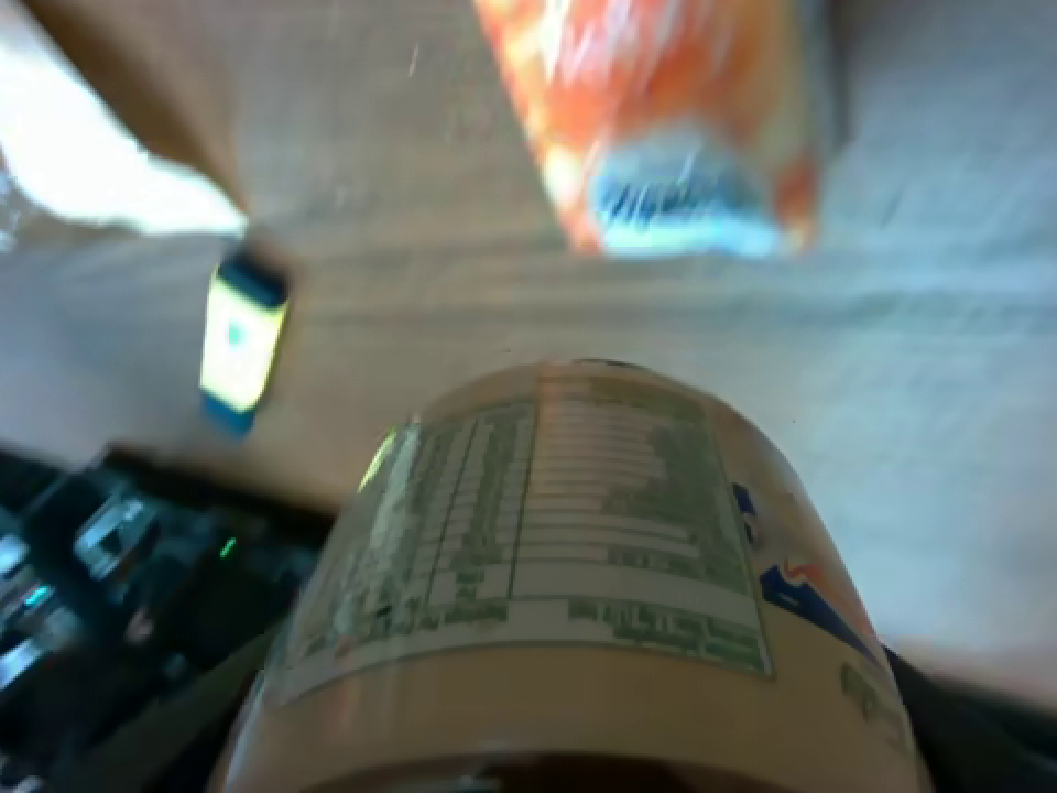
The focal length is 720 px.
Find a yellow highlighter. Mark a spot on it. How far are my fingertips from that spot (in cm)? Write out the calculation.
Where the fingertips would meet: at (573, 656), depth ~ 9.5 cm
Yellow highlighter: at (245, 316), depth ~ 25.0 cm
Forward = object depth - fingertip depth = 25.0 - 9.5 = 15.5 cm
Right of the fingertips ~ -11.5 cm
Down from the fingertips ~ -6.2 cm
Distance = sqrt(forward**2 + right**2 + down**2) = sqrt(15.5**2 + (-11.5)**2 + (-6.2)**2) = 20.3 cm
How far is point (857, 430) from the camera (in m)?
0.190
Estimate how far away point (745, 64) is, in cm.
10.6
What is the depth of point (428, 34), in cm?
15.3
